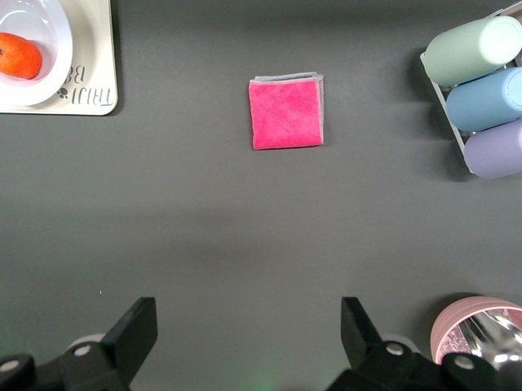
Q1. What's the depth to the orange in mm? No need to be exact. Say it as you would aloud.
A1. Five hundred twenty millimetres.

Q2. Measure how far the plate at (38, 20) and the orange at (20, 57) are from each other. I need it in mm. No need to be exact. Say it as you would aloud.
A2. Eighty-four millimetres.

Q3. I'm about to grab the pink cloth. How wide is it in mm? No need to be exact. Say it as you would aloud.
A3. One hundred twenty millimetres.

